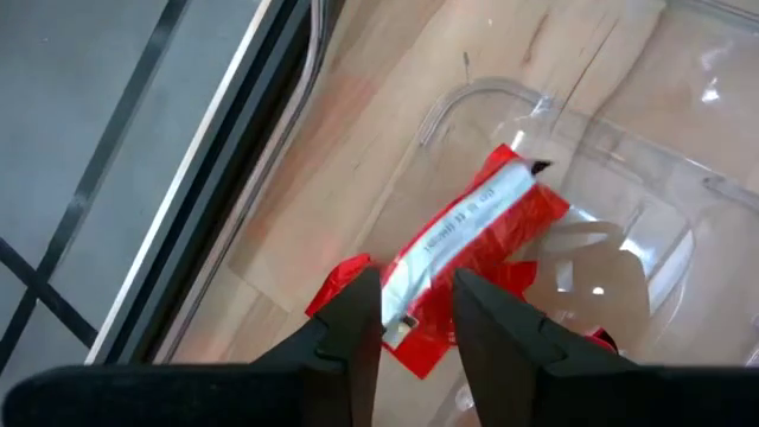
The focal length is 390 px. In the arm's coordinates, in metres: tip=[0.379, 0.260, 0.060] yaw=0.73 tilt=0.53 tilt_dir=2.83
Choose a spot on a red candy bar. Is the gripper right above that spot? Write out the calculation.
Red candy bar: at (474, 254)
Going straight down, the gripper lands at: (424, 281)
Gap right in the image ≈ 0.015 m
Gap up in the image ≈ 0.008 m
Image right, in the arm's axes = (cos(yaw), sin(yaw)) = (cos(0.73), sin(0.73)) = (0.745, 0.667)
Image up, in the arm's axes = (-sin(yaw), cos(yaw)) = (-0.667, 0.745)
Move = gap right · image right + gap up · image up = 0.015 · (0.745, 0.667) + 0.008 · (-0.667, 0.745) = (0.006, 0.016) m
Goal = tip + move = (0.379, 0.260) + (0.006, 0.016) = (0.385, 0.276) m
Distance to move = √(0.006² + 0.016²) = 0.017 m
Lined up (within 0.02 m)? 0.017 < 0.02, so yes
